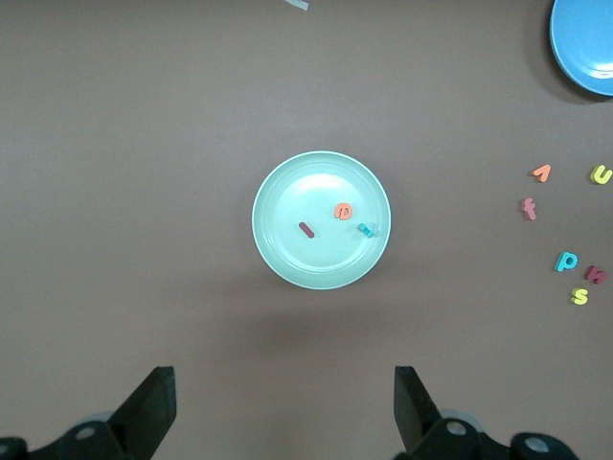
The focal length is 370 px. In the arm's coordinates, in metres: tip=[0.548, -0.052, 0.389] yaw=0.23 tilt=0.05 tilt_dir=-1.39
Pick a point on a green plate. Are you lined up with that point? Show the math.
Green plate: at (303, 191)
Going straight down, the gripper lands at: (303, 239)
Offset right in the image ≈ 0.001 m
Offset up in the image ≈ 0.070 m
Image right, in the arm's axes = (cos(yaw), sin(yaw)) = (cos(0.23), sin(0.23)) = (0.974, 0.228)
Image up, in the arm's axes = (-sin(yaw), cos(yaw)) = (-0.228, 0.974)
Move = offset right × image right + offset up × image up = 0.001 × (0.974, 0.228) + 0.070 × (-0.228, 0.974) = (-0.015, 0.068) m
Goal = tip + move = (0.548, -0.052) + (-0.015, 0.068) = (0.533, 0.016) m
Length of the move = √((-0.015)² + 0.068²) = 0.070 m
Lined up (within 0.02 m)? 0.070 ≥ 0.02, so no
